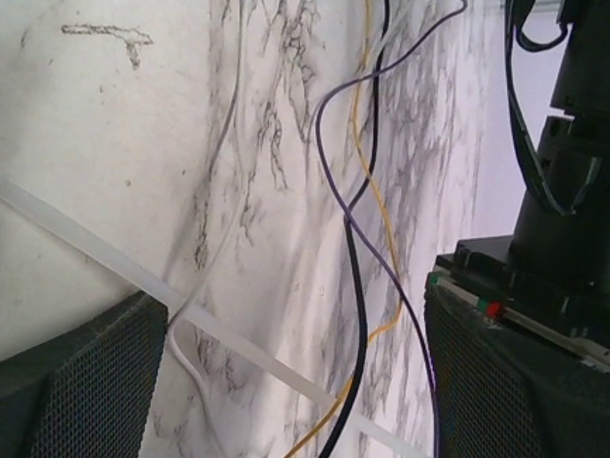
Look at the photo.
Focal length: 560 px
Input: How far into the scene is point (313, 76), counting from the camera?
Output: 23.3 cm.
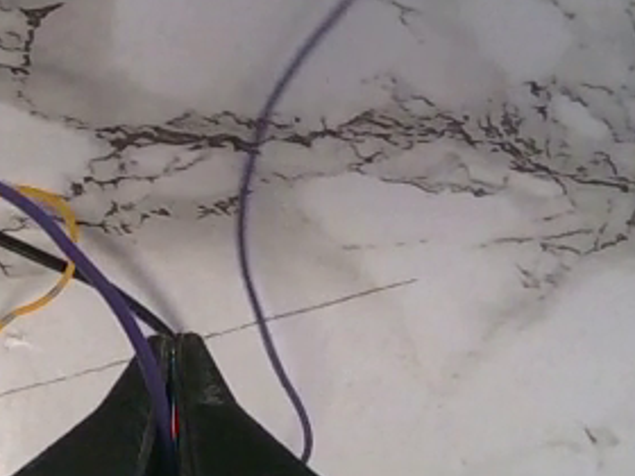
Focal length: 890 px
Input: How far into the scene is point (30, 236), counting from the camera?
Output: 17.6 cm.
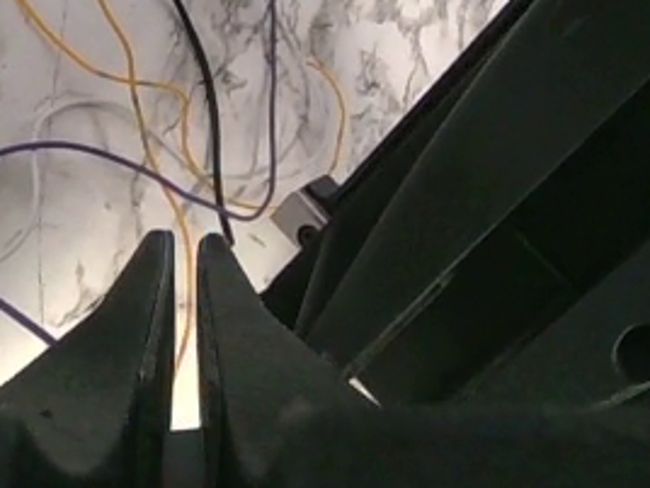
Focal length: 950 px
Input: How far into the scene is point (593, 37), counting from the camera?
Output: 14.7 cm.
